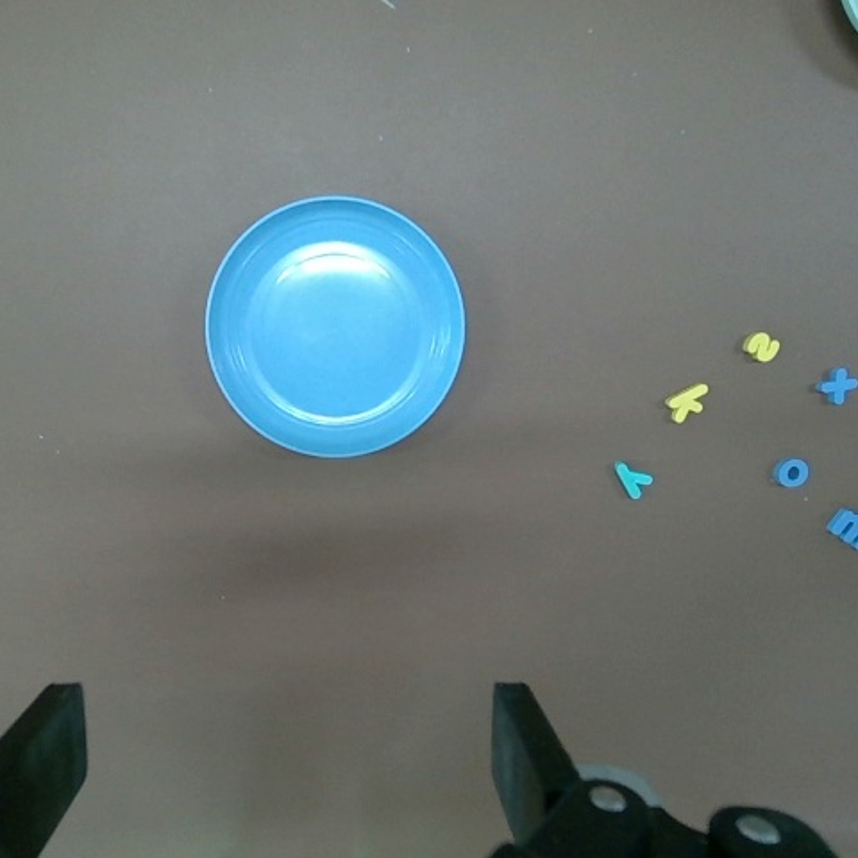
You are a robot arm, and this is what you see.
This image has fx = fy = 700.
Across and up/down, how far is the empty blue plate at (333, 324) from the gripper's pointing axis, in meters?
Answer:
0.009 m to the right and 0.116 m up
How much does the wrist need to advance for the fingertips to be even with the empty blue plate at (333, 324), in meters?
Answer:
0.390 m
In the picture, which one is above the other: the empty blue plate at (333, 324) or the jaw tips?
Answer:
the empty blue plate at (333, 324)
